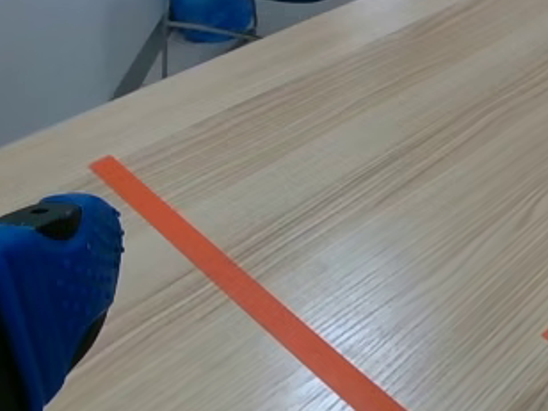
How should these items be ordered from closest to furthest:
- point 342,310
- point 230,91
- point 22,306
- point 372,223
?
point 22,306, point 342,310, point 372,223, point 230,91

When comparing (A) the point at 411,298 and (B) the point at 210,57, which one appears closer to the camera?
(A) the point at 411,298

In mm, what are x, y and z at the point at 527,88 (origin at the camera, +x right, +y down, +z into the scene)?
(225, -104, 600)

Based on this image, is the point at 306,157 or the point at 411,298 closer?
the point at 411,298

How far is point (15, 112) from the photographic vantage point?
53.26 inches

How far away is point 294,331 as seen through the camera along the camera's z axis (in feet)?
1.334

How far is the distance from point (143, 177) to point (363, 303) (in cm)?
19.2

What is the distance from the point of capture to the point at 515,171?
0.514m

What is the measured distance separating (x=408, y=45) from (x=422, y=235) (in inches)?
10.29

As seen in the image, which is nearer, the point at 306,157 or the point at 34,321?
the point at 34,321

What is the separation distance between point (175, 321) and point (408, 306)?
0.138 m

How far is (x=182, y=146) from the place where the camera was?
21.33 inches

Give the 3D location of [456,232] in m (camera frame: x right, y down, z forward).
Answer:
(0.124, 0.018, 0.466)

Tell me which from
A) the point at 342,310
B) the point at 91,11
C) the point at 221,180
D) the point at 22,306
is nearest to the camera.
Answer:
the point at 22,306

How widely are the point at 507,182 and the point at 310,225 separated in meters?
0.154

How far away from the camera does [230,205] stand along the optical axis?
48.9cm

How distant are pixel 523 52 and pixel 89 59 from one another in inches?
47.12

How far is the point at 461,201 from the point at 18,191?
309 millimetres

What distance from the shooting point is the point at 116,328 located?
16.19 inches

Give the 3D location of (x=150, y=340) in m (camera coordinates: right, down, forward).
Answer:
(-0.069, 0.076, 0.404)

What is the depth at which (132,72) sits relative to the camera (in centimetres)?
188.8

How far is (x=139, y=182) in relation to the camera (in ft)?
1.676

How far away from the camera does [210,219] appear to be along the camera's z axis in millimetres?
480
